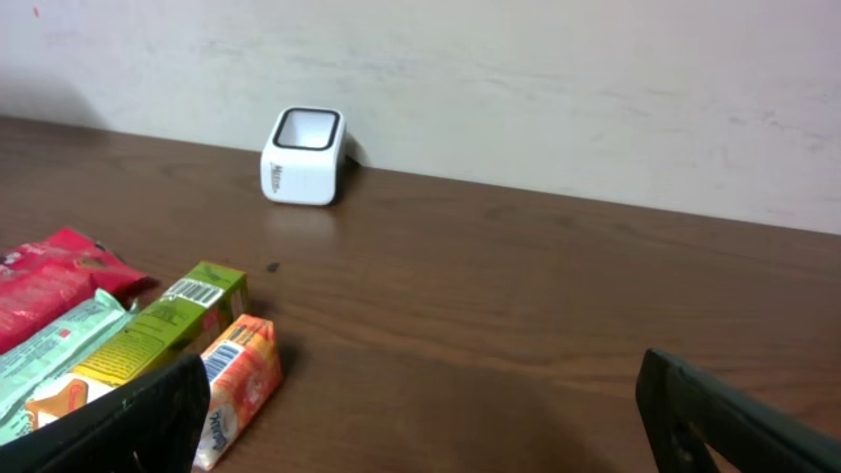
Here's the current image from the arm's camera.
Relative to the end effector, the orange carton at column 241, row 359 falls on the left.
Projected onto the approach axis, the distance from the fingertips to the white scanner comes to 40.4 cm.
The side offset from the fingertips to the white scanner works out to 13.2 cm left.
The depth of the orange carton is 23.9 cm.
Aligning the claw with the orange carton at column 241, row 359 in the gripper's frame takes 10.0 cm left and 9.2 cm down.
